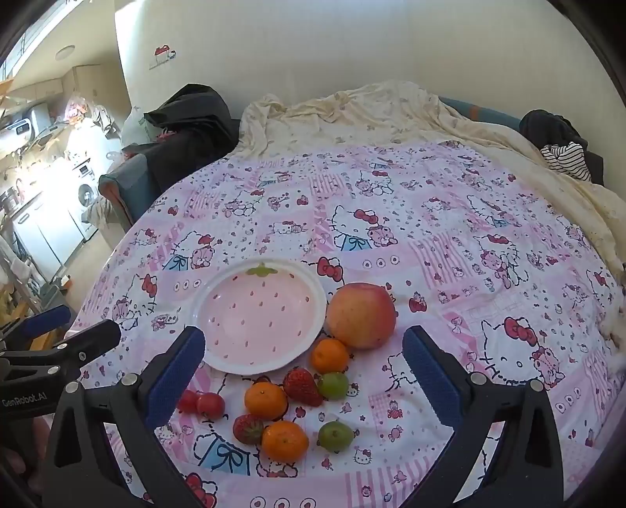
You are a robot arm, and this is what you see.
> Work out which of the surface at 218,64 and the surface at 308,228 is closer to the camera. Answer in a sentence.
I'd say the surface at 308,228.
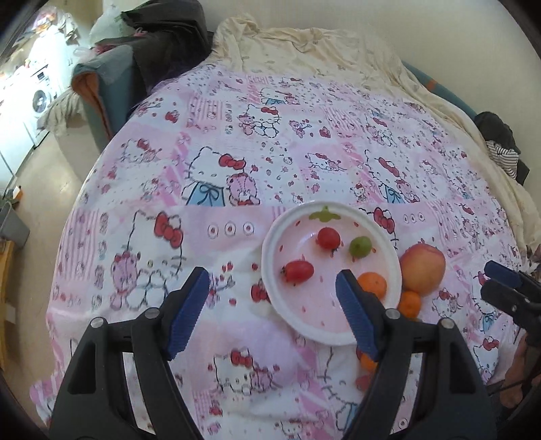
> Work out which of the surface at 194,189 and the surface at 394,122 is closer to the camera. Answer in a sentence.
I'd say the surface at 194,189.
